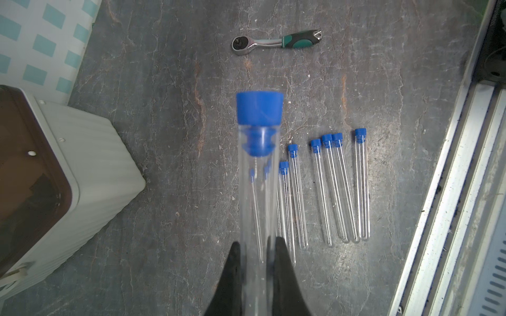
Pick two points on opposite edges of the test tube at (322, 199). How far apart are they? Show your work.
True size ≈ 15.9 cm
Endpoints: (315, 139), (328, 244)
Size in pixels = √((328 - 315)² + (244 - 139)²) = 106 px
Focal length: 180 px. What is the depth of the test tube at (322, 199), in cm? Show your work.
Depth = focal length · true size / size in pixels = 180 · 15.9 / 106 = 27.0 cm
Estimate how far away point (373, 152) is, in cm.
27.9
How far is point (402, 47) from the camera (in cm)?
28.0
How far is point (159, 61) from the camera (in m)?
0.356
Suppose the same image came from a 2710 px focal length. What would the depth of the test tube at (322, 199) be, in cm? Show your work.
Depth = focal length · true size / size in pixels = 2710 · 15.9 / 106 = 406.5 cm
